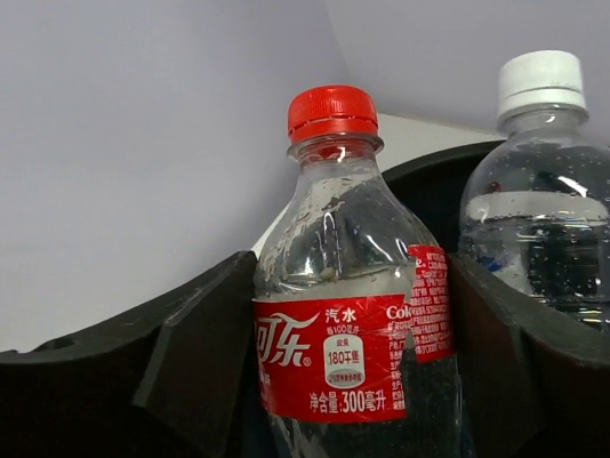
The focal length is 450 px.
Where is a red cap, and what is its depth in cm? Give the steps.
Position in the image: (328, 109)
Endpoints: (288, 117), (375, 108)
Size in pixels = √((375 − 288)² + (117 − 108)²) = 87 px
Physical size ≈ 2.8 cm
Distance from the camera = focal length × physical size ÷ size in pixels = 450 × 2.8 ÷ 87 = 14.5 cm
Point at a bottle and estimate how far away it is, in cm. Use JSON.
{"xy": [359, 382], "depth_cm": 10.8}
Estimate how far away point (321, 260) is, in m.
0.12
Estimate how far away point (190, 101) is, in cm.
46.0
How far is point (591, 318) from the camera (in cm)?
13.6
